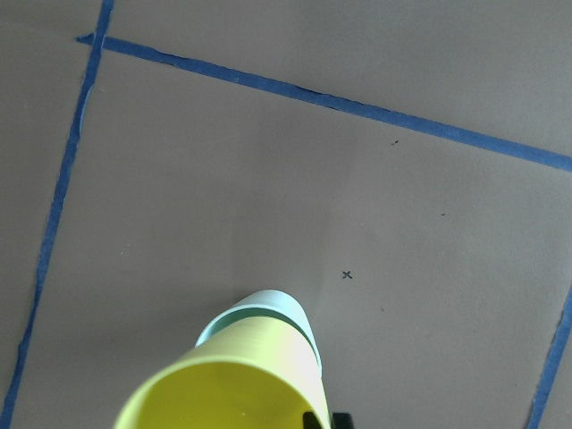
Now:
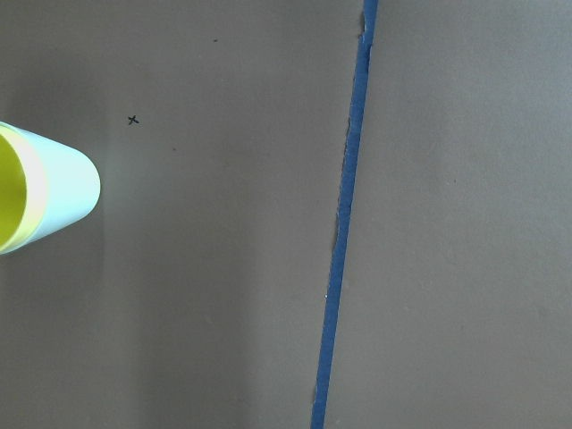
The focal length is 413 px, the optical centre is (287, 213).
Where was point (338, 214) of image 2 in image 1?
[534, 400]
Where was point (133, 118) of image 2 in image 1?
[347, 273]
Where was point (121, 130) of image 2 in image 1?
[333, 282]
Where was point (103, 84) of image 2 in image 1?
[325, 236]
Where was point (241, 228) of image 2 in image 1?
[434, 396]
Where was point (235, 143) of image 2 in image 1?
[444, 314]
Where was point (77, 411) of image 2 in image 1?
out of view
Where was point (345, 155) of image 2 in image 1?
[551, 345]
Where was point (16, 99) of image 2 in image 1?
[238, 236]
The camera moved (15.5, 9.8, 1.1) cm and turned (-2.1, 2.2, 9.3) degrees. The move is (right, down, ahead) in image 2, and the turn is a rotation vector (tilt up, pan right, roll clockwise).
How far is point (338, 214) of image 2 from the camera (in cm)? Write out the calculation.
In image 1: (534, 400)
Lens distortion: small
With the camera's turn undone = (534, 400) rotated by (2.1, -2.2, -9.3) degrees = (534, 339)
Shift in x = 534 - 338 = 196 px
Pixels from centre = 534 - 287 = 247 px
Depth = (focal length × move right - pixels from centre × move ahead) / shift = (413 × 15.5 - 247 × 1.1) / 196 = (6401.5 - 271.7) / 196 = 6129.8 / 196 = 31.3 cm
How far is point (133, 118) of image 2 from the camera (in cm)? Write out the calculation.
In image 1: (347, 273)
Lens distortion: small
With the camera's turn undone = (347, 273) rotated by (2.1, -2.2, -9.3) degrees = (338, 248)
Shift in x = 338 - 133 = 205 px
Pixels from centre = 338 - 287 = 51 px
Depth = (focal length × move right - pixels from centre × move ahead) / shift = (413 × 15.5 - 51 × 1.1) / 205 = (6401.5 - 56.1) / 205 = 6345.4 / 205 = 31.0 cm
